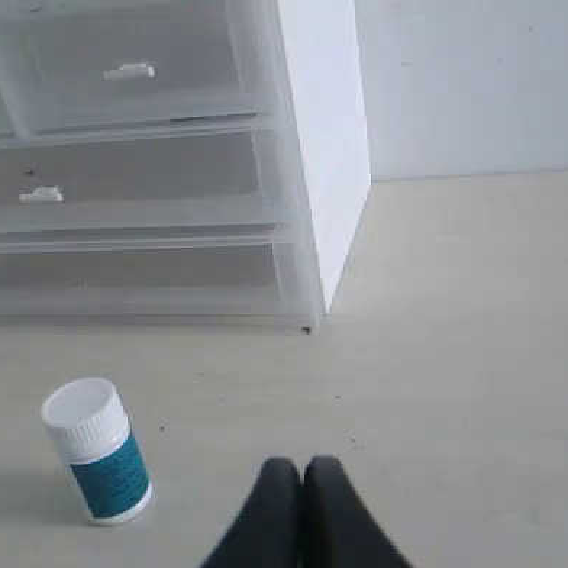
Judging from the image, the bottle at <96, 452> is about 77 mm long.
